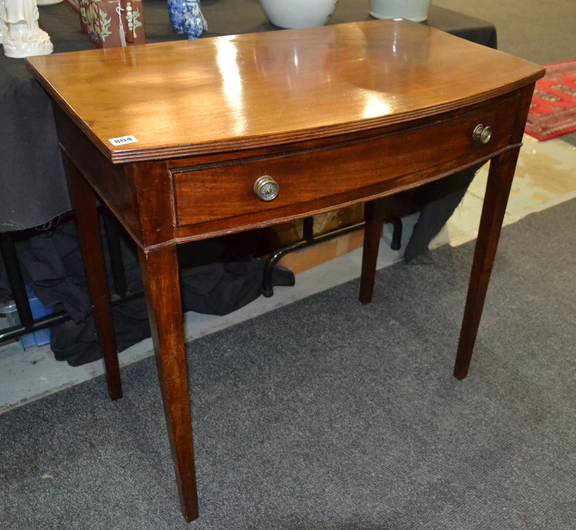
How far is the cardboard box at [322, 252] from where the picture was taken, in m? Just the number.
=> 2.7
What distance is there between the polished wooden tabletop at [272, 86] and the mahogany side table at [272, 154], in m? Just the number.
=> 0.2
Give me the depth of the mahogany side table at [272, 154]. Answer in m. Just the number.
=> 1.5
how far away is the black metal stand at [319, 239] from the camera in this shot
Answer in m. Just the number.
=> 2.6
